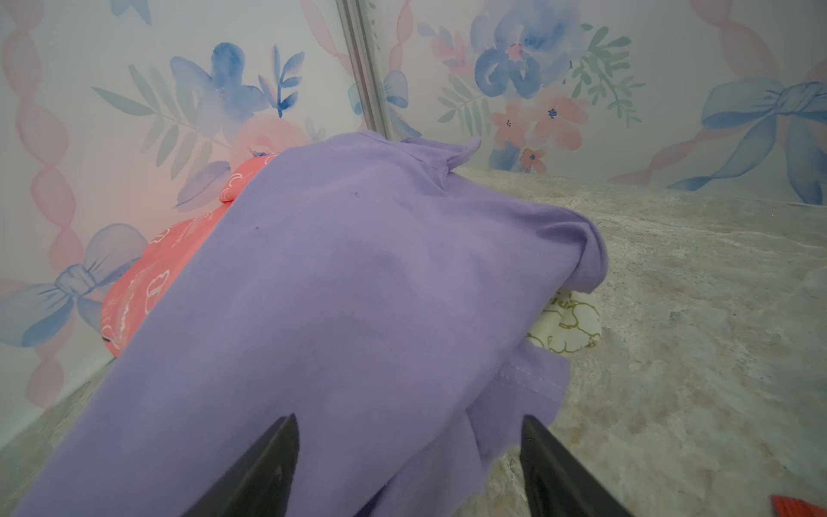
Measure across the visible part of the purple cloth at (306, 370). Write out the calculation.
Actual span ≈ 20.1 cm
Opposite edges: (178, 276), (471, 493)
Span in pixels = √((471 − 178)² + (493 − 276)²) = 365 px
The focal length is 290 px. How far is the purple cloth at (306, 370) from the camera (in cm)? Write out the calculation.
Distance from the camera = focal length × actual span ÷ span in pixels = 290 × 20.1 ÷ 365 = 16.0 cm
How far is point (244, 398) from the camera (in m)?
0.135
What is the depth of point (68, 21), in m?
0.271
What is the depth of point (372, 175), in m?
0.219
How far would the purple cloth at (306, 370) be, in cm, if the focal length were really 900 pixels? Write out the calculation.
Distance from the camera = focal length × actual span ÷ span in pixels = 900 × 20.1 ÷ 365 = 49.6 cm
